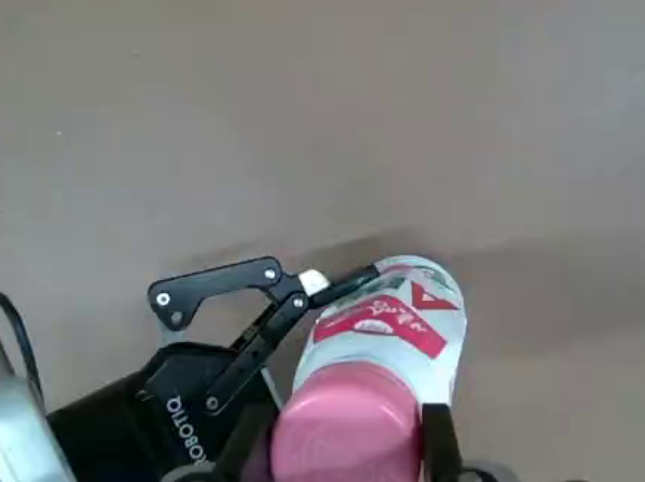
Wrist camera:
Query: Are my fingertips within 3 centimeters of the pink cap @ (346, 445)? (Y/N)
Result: Y
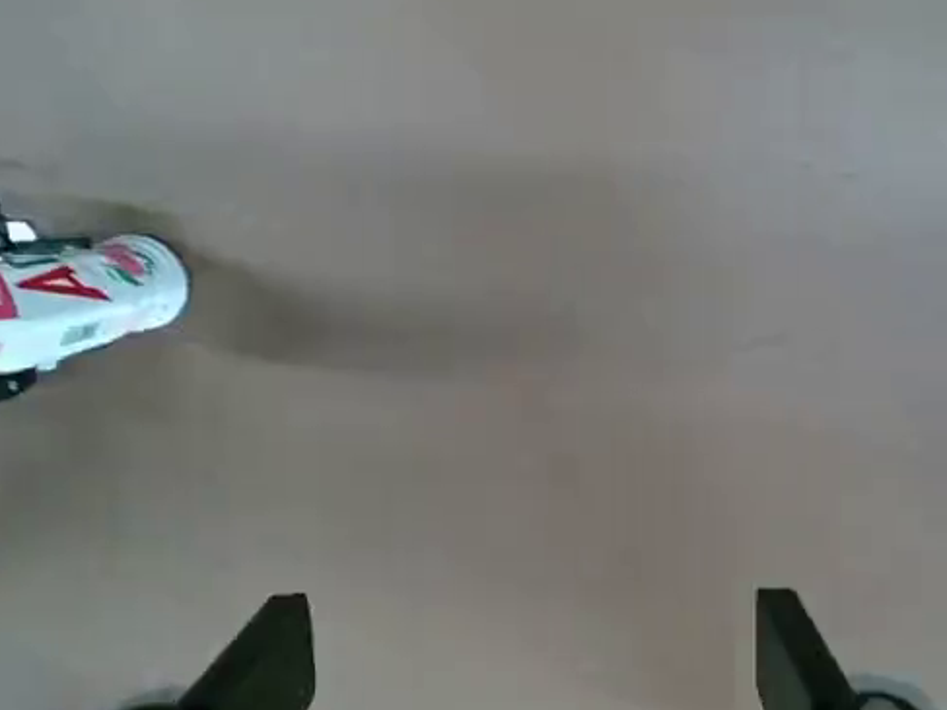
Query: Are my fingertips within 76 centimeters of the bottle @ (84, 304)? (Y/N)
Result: Y
